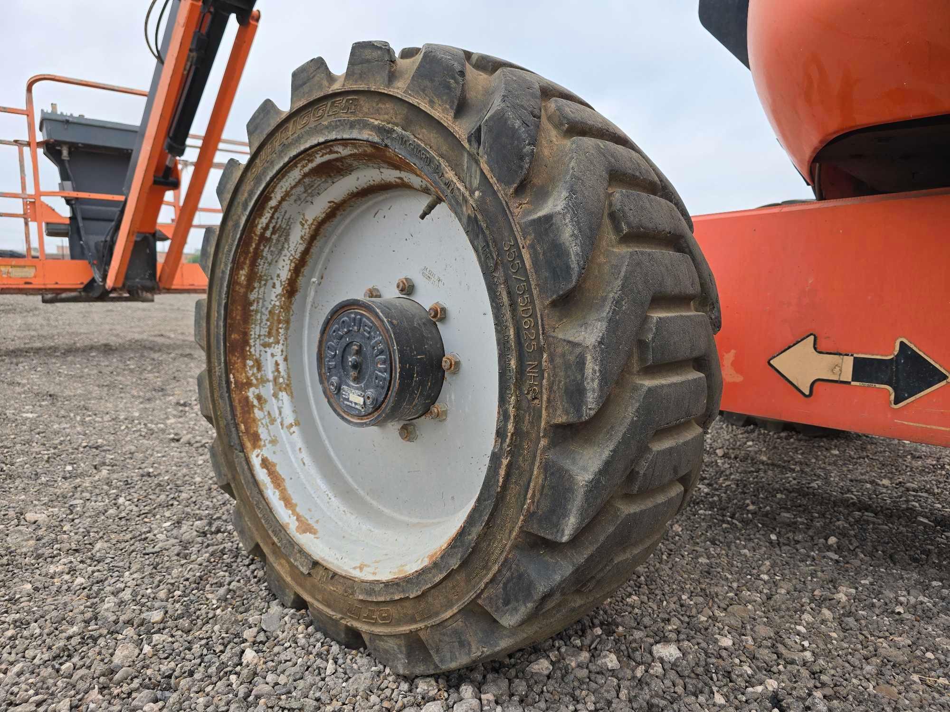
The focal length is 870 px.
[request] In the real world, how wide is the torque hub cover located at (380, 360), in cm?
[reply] Around 19.0cm.
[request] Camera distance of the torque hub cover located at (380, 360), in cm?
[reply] Around 130.7cm.
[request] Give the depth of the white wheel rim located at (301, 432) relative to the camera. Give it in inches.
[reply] Around 63.1in.
